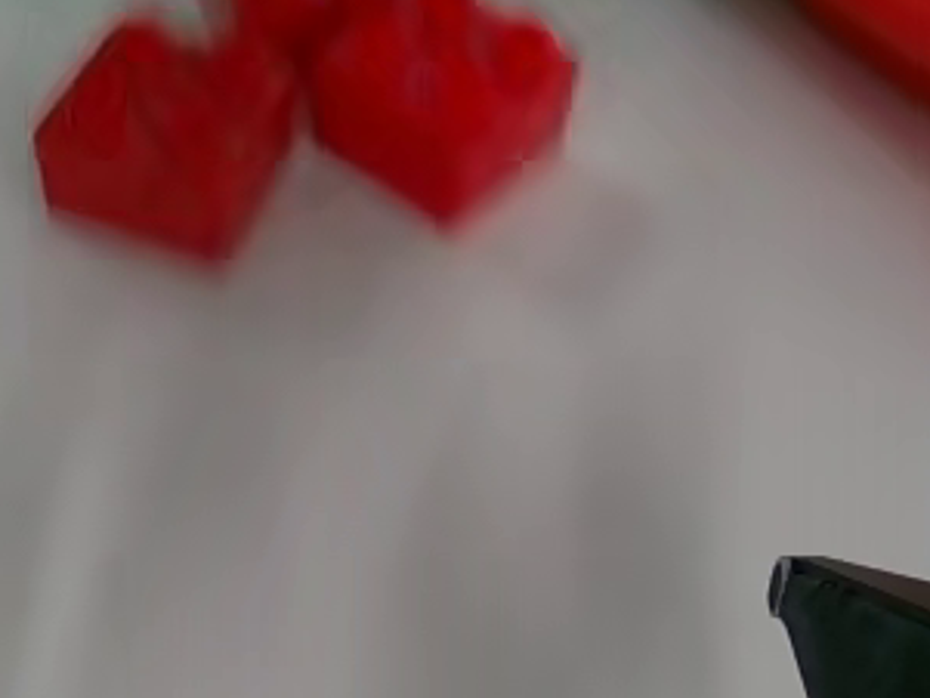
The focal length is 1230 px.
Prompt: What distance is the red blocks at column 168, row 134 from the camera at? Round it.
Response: 18 cm

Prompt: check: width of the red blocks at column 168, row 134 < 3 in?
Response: yes

